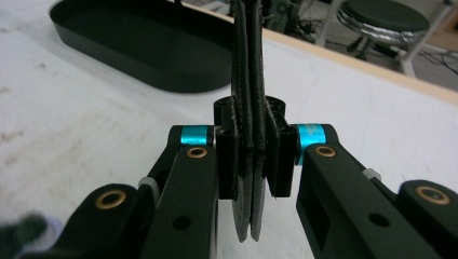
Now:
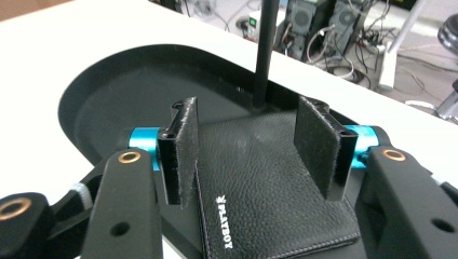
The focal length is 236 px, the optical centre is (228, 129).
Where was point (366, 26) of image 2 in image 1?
[299, 16]
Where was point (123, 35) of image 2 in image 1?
out of view
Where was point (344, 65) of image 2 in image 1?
hidden
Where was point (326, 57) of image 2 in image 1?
hidden
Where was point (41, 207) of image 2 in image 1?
on the gripper
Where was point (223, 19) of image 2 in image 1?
hidden
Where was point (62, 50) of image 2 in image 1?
out of view
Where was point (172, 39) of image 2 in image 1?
out of view
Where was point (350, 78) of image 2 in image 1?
hidden
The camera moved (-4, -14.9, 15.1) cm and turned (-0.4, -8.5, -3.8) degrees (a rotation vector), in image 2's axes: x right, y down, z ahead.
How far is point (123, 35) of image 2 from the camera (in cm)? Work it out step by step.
Match in image 1: out of view, so can't triangulate
Depth by eye ≈ 33.6 cm
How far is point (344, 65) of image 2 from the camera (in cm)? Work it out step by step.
Match in image 1: hidden, so can't triangulate
Depth by eye ≈ 146.2 cm
